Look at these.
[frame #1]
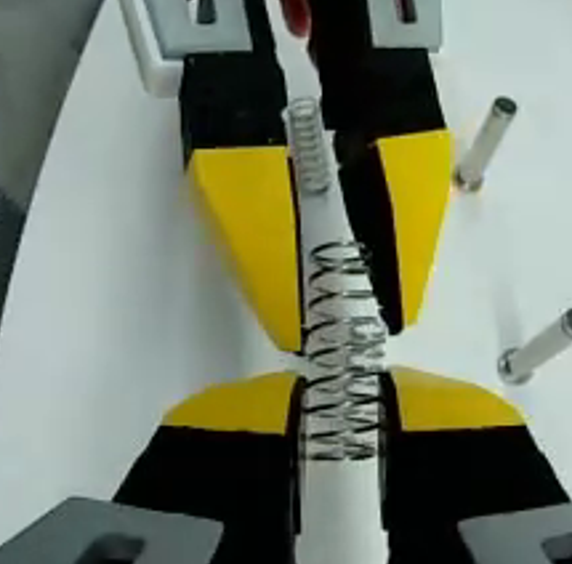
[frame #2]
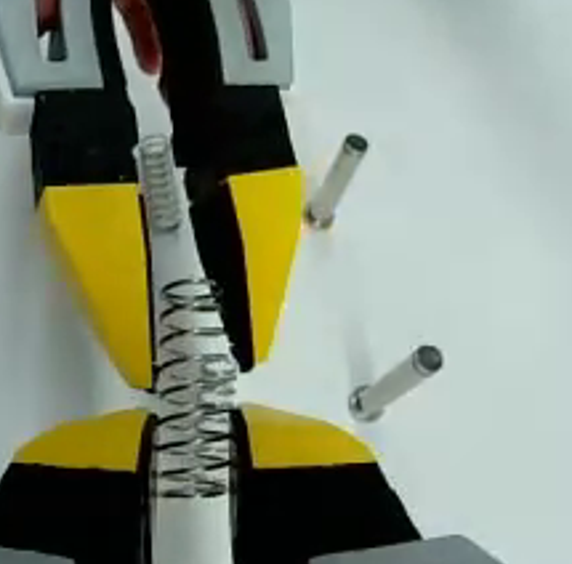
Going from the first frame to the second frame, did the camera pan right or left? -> right
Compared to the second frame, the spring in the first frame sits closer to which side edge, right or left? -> right
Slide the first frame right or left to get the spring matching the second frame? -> left
